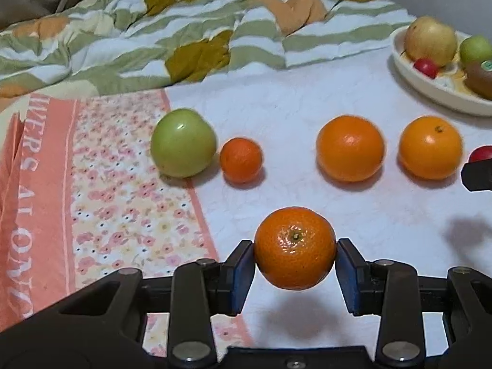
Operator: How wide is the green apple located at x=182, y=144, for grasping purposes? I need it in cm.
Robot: 5.2 cm.
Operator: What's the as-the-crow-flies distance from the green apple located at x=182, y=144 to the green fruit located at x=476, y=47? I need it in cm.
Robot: 39.0 cm.
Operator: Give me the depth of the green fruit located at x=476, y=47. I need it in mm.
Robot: 414 mm.
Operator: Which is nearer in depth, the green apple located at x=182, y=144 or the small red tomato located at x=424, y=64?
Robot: The green apple.
